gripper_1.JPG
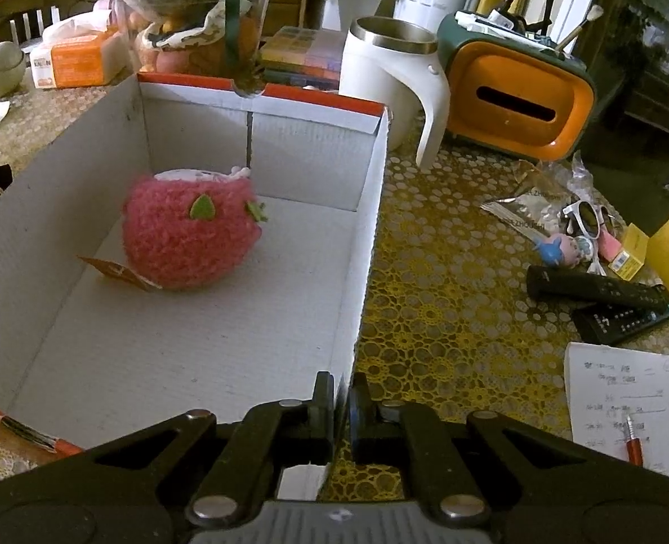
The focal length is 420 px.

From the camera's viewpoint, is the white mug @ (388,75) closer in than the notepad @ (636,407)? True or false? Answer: False.
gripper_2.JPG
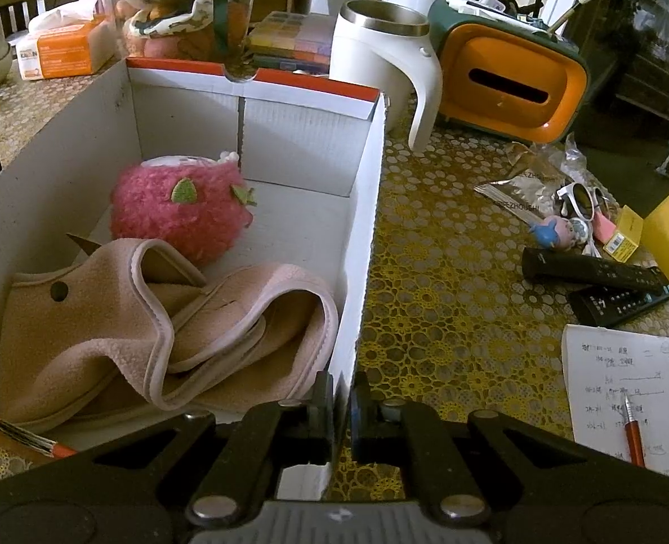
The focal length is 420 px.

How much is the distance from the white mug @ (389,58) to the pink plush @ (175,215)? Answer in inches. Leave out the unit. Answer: 9.5
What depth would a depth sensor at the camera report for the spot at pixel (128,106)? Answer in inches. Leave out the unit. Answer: 11.6
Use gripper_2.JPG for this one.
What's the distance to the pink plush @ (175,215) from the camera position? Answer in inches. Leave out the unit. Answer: 8.7
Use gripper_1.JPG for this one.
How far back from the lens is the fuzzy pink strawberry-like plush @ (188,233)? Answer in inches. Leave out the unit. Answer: 9.4
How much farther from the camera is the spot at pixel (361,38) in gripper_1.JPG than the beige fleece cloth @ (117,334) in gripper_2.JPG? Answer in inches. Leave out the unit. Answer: 6.2
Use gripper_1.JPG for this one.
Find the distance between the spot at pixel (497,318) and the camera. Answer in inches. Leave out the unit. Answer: 12.3
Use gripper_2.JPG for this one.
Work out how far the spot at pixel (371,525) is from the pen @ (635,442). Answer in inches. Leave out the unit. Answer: 11.8
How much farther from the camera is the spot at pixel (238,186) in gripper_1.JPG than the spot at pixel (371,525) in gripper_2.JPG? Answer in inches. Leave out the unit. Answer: 8.1
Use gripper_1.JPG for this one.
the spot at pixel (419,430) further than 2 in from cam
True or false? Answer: True.
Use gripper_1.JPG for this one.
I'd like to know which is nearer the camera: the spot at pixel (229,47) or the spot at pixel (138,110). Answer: spot at pixel (138,110)
